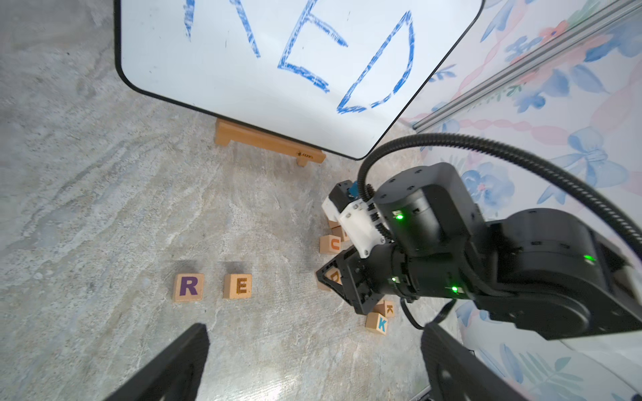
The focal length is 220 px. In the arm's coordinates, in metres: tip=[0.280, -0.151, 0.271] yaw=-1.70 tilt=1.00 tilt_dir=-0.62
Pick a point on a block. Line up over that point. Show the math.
Block: at (188, 281)
Spot straight below the gripper: (196, 308)
Gap right in the picture ≈ -0.020 m
Gap up in the picture ≈ 0.029 m
Picture right, in the arm's axes = (cos(yaw), sin(yaw)) = (cos(-1.70), sin(-1.70)) = (-0.129, -0.992)
Picture up, in the arm's axes = (-sin(yaw), cos(yaw)) = (0.992, -0.129)
Move = gap right · picture right + gap up · picture up = -0.020 · (-0.129, -0.992) + 0.029 · (0.992, -0.129) = (0.031, 0.016) m
New position = tip + move = (0.280, -0.151) + (0.031, 0.016) = (0.311, -0.135) m
Length of the move = √(0.031² + 0.016²) = 0.035 m
Already lined up (within 0.02 m)? 0.035 ≥ 0.02, so no
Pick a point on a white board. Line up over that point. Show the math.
White board: at (311, 70)
Spot straight below the gripper: (196, 308)
Gap right in the picture ≈ 0.068 m
Gap up in the picture ≈ 0.293 m
Picture right, in the arm's axes = (cos(yaw), sin(yaw)) = (cos(-1.70), sin(-1.70)) = (-0.129, -0.992)
Picture up, in the arm's axes = (-sin(yaw), cos(yaw)) = (0.992, -0.129)
Move = gap right · picture right + gap up · picture up = 0.068 · (-0.129, -0.992) + 0.293 · (0.992, -0.129) = (0.282, -0.105) m
New position = tip + move = (0.280, -0.151) + (0.282, -0.105) = (0.562, -0.256) m
Length of the move = √(0.282² + (-0.105)²) = 0.301 m
Already lined up (within 0.02 m)? 0.301 ≥ 0.02, so no
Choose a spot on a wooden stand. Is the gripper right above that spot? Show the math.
Wooden stand: at (230, 131)
Spot straight below the gripper: (196, 308)
Gap right in the picture ≈ -0.005 m (as if seen from straight overhead; perspective puts the point's pixel right of the landing spot)
Gap up in the picture ≈ 0.222 m
Picture right, in the arm's axes = (cos(yaw), sin(yaw)) = (cos(-1.70), sin(-1.70)) = (-0.129, -0.992)
Picture up, in the arm's axes = (-sin(yaw), cos(yaw)) = (0.992, -0.129)
Move = gap right · picture right + gap up · picture up = -0.005 · (-0.129, -0.992) + 0.222 · (0.992, -0.129) = (0.221, -0.024) m
New position = tip + move = (0.280, -0.151) + (0.221, -0.024) = (0.501, -0.175) m
Length of the move = √(0.221² + (-0.024)²) = 0.222 m
Lined up (within 0.02 m)? 0.222 ≥ 0.02, so no
